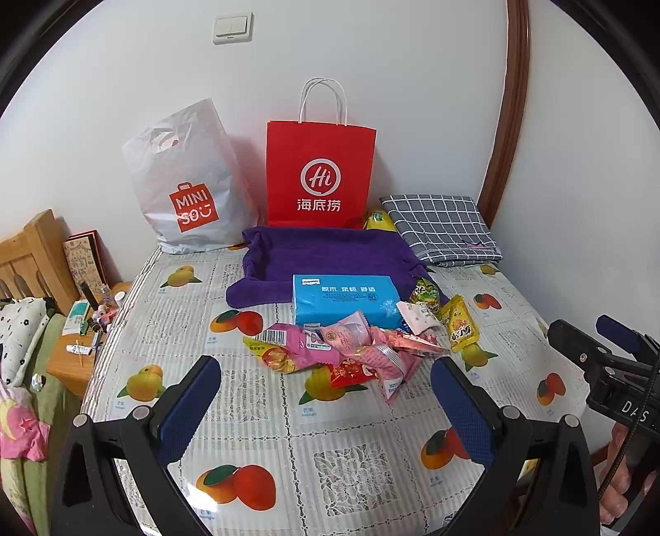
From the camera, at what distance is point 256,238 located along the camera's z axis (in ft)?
1.659

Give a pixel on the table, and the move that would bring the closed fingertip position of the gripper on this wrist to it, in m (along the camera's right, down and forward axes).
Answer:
(354, 466), offset (0.032, 0.155, 0.088)

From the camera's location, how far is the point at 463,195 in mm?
696

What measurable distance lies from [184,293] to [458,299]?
0.467 meters

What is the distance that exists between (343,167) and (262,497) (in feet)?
1.842

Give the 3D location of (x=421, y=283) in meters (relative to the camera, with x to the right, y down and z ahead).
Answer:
(0.159, -0.005, 0.397)

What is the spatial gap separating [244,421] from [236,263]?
323 millimetres

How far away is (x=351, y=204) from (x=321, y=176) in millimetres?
96

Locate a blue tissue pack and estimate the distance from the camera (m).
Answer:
(344, 298), 0.346 m

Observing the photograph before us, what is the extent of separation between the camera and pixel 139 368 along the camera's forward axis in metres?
0.272

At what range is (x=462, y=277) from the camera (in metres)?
0.530

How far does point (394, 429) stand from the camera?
0.834 feet

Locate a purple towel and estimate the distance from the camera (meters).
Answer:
(325, 251), 0.548 meters

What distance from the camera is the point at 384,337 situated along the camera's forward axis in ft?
0.969

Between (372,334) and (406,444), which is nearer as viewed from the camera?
(406,444)

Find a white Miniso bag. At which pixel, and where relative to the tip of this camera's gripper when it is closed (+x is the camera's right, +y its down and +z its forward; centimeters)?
(185, 181), offset (-26.6, -23.5, 27.4)

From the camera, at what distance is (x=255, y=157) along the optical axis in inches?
21.12

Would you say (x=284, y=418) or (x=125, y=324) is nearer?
(x=284, y=418)

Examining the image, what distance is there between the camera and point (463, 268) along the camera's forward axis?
567 mm

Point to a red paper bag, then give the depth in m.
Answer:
[319, 173], 0.492 m

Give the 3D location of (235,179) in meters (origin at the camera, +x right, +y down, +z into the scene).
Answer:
(-0.177, -0.213, 0.451)
